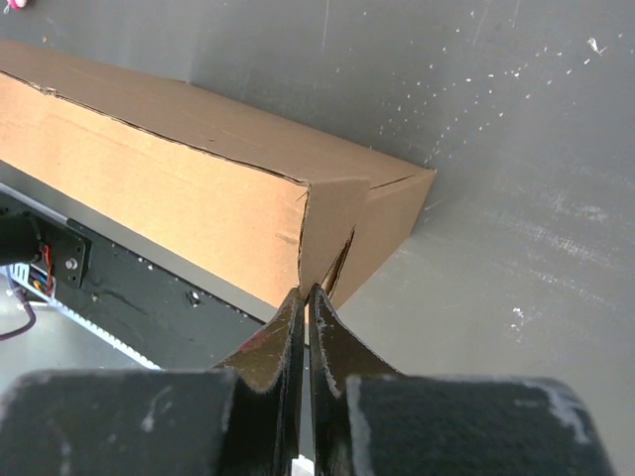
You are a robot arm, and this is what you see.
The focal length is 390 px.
**camera to the spot at (221, 188) longer than camera to the spot at (46, 80)? Answer yes or no.**
No

**closest to cam between the spot at (246, 202) and the spot at (562, 211)?**
The spot at (246, 202)

**What distance separates the spot at (116, 177) from the camera?**
Roughly 0.198 m

**how far away is the spot at (434, 30) from the camera in this shot**
Roughly 0.299 m

